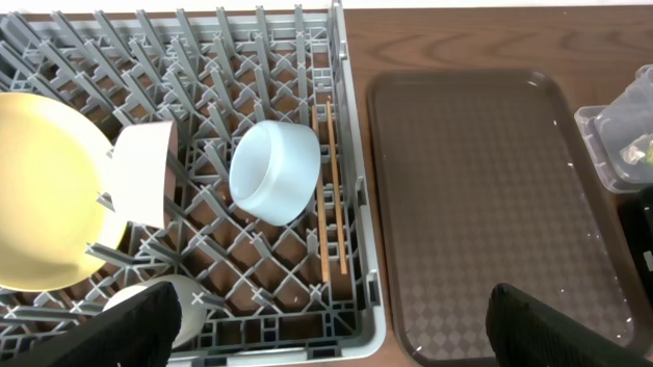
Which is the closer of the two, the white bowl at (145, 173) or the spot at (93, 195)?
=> Of the white bowl at (145, 173) and the spot at (93, 195), nearest the camera position is the white bowl at (145, 173).
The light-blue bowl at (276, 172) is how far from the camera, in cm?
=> The light-blue bowl at (276, 172) is at a depth of 32.4cm.
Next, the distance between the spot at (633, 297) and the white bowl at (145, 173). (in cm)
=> distance from the spot at (633, 297) to the white bowl at (145, 173) is roughly 56.3cm
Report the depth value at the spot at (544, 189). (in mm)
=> From the viewpoint of this photo, the spot at (544, 189) is 454mm away.
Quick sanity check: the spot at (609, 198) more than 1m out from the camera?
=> Nope.
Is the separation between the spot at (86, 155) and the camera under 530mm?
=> Yep.
